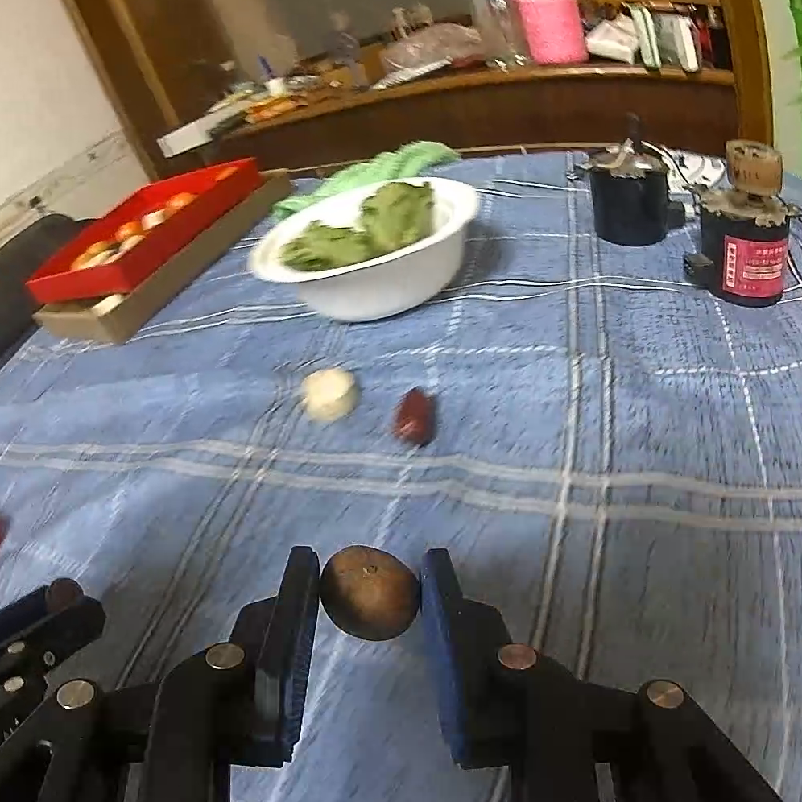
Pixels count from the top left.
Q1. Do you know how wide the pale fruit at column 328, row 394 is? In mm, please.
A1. 29 mm

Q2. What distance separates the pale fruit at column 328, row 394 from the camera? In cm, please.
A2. 24.3 cm

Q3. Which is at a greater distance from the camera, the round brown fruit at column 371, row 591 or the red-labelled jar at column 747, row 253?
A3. The red-labelled jar

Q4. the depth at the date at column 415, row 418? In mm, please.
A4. 213 mm

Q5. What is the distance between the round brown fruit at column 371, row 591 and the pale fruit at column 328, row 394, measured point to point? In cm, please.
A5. 14.4 cm

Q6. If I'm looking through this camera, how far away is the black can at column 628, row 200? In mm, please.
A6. 259 mm

